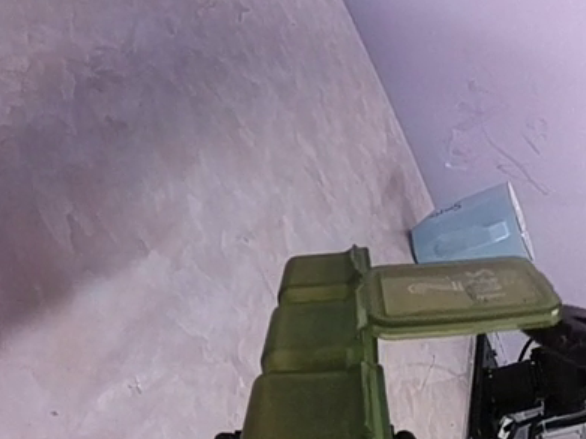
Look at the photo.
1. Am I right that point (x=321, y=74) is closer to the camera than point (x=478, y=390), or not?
Yes.
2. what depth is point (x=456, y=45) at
~669 millimetres.
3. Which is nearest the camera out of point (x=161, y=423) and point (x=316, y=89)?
Point (x=161, y=423).
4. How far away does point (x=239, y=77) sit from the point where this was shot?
~317 millimetres.
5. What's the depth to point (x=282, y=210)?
~313 millimetres.
